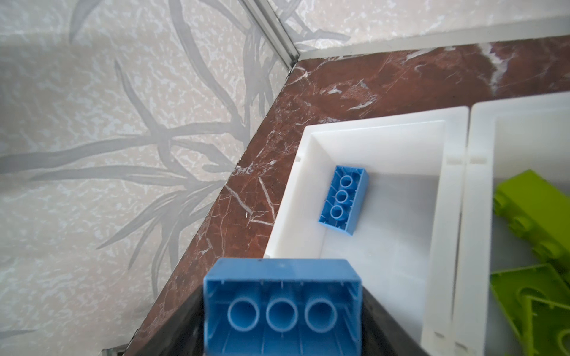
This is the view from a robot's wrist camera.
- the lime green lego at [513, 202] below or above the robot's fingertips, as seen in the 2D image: Above
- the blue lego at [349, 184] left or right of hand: Right
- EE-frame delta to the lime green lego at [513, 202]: 15.0 cm right, then 1.9 cm up, then 4.3 cm forward
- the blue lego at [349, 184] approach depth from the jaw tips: 11.9 cm
